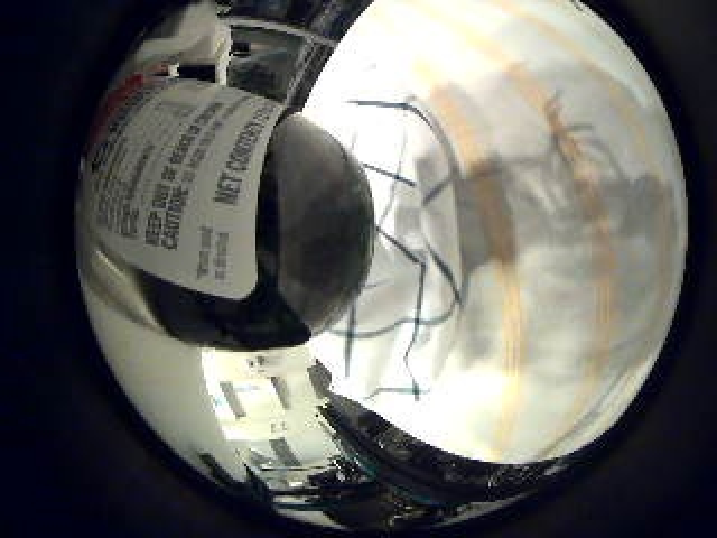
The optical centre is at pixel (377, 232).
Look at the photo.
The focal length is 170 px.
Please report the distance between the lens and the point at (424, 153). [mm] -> 86 millimetres
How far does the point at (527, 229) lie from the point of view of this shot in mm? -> 78 millimetres
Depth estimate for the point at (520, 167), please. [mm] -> 81 millimetres
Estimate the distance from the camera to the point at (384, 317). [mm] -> 87 millimetres
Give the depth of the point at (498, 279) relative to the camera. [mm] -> 90 millimetres
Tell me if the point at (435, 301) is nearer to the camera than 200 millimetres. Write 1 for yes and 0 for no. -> 1
